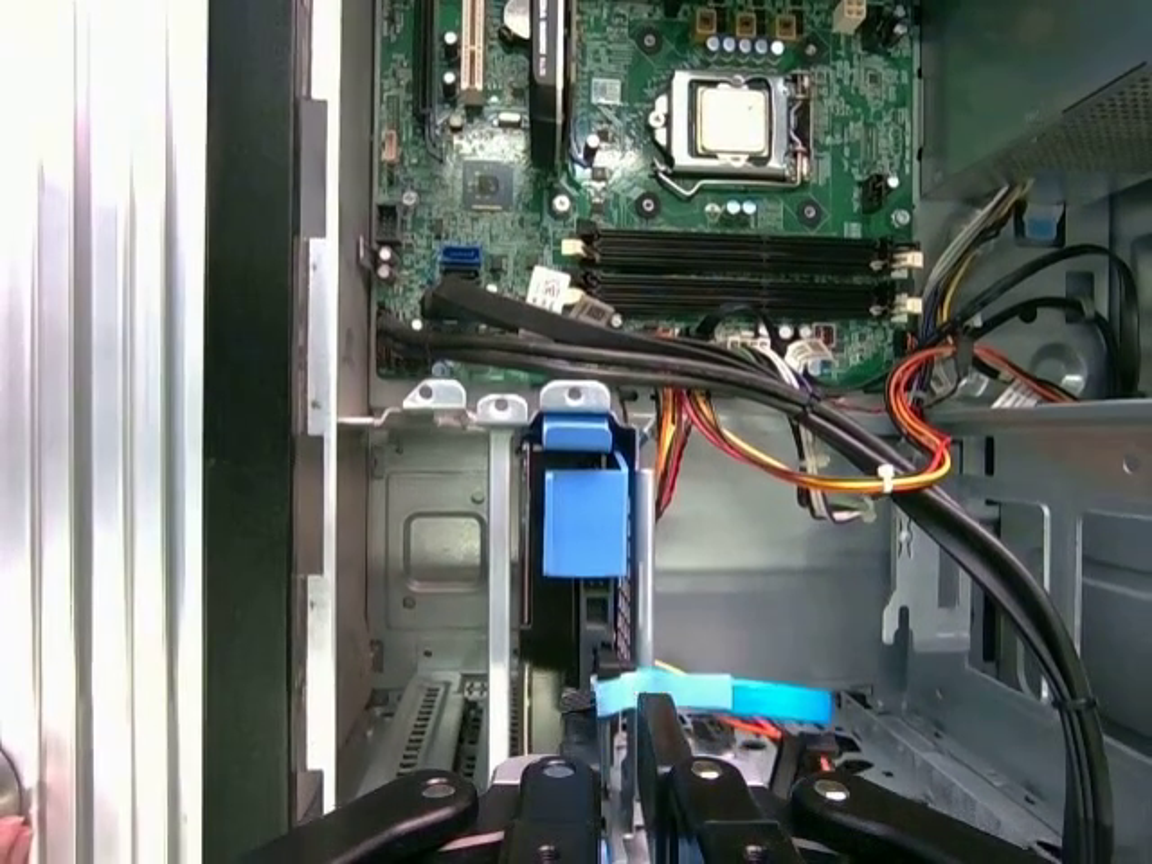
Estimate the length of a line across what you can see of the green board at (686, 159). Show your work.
Actual span ≈ 24.5 cm
Opposite edges: (380, 159), (911, 159)
Apparent span = 911 - 380 = 531 px
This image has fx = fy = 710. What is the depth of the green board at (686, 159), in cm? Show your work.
Distance from the camera = focal length * actual span / apparent span = 710 * 24.5 / 531 = 32.8 cm
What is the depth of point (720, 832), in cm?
9.0
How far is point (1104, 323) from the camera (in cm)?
34.4
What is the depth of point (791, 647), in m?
0.34
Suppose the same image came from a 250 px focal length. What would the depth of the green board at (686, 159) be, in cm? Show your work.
Distance from the camera = focal length * actual span / apparent span = 250 * 24.5 / 531 = 11.5 cm
